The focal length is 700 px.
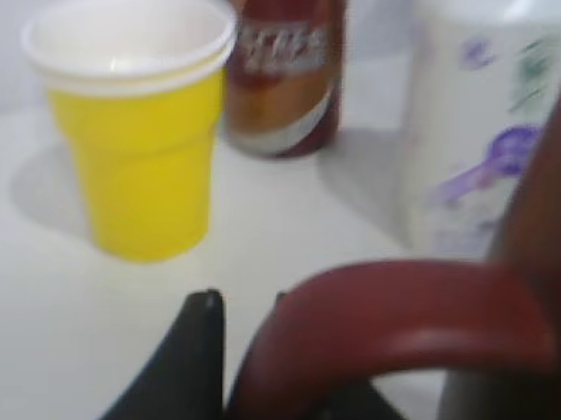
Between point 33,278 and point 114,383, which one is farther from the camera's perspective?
point 33,278

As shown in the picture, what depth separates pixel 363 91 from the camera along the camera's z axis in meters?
0.371

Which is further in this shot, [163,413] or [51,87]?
[51,87]

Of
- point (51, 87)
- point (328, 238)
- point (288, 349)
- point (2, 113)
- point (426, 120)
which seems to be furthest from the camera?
point (2, 113)

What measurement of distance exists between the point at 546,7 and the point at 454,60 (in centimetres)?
2.9

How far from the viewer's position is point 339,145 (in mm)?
326

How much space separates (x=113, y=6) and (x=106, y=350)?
4.93 inches

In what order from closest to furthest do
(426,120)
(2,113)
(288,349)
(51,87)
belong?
1. (288,349)
2. (51,87)
3. (426,120)
4. (2,113)

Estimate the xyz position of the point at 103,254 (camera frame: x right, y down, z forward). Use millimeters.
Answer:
(-67, 17, 264)

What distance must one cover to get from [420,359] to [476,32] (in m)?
0.164

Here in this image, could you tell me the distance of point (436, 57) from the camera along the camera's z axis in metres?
0.227

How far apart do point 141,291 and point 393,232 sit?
0.323 ft

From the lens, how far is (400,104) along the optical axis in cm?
35.8

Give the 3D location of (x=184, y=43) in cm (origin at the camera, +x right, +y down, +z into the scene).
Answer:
(-3.6, -6.2, 25.4)

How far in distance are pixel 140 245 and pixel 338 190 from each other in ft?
0.292

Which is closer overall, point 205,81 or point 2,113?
point 205,81

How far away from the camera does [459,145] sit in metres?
0.237

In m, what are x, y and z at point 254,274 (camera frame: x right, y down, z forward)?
(-0.010, 0.023, 0.256)

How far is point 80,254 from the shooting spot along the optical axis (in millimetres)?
264

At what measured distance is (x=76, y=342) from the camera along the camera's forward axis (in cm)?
23.0

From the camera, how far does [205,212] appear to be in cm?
26.9

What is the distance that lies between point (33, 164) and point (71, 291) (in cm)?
9.0

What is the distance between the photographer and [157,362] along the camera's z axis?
94 millimetres
